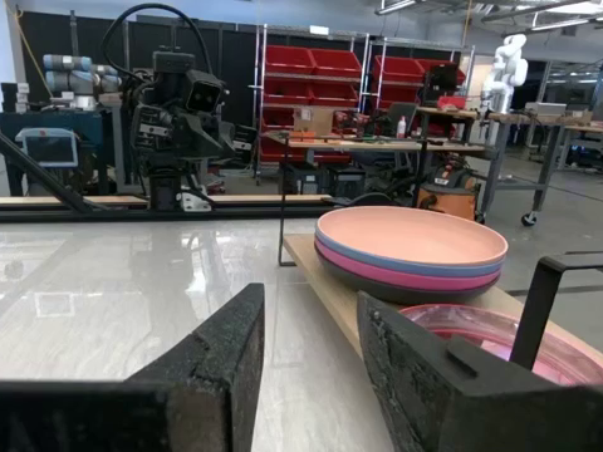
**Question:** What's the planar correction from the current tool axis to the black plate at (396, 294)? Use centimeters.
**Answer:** The alignment correction needed for the black plate at (396, 294) in the gripper's own frame is 11 cm to the right and 13 cm down.

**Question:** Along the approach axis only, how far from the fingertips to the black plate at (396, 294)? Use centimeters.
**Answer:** 23 cm more.

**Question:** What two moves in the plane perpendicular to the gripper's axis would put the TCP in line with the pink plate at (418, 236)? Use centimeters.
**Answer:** The in-plane displacement from the gripper axis to the pink plate at (418, 236) amounts to 17 cm to the right and 12 cm down.

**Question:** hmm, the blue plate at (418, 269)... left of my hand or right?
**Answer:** From what I can see, right.

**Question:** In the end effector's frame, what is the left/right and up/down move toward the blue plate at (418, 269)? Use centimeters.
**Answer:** The alignment correction needed for the blue plate at (418, 269) in gripper coordinates is 12 cm to the right and 10 cm down.

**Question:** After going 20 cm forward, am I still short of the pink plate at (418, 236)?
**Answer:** yep

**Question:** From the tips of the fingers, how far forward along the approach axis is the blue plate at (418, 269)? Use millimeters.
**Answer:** The blue plate at (418, 269): 224 mm.

